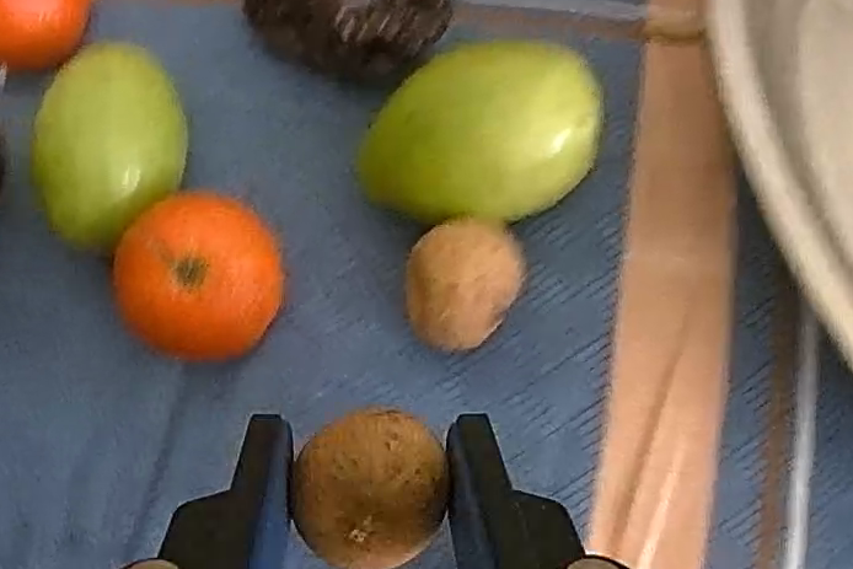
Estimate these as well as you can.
If the small brown fruit seen at (x=366, y=483) were picked up and set down at the green fruit seen at (x=497, y=128), it would have traveled across the image to the right.
The vertical direction in the picture that takes the small brown fruit seen at (x=366, y=483) to the green fruit seen at (x=497, y=128) is up.
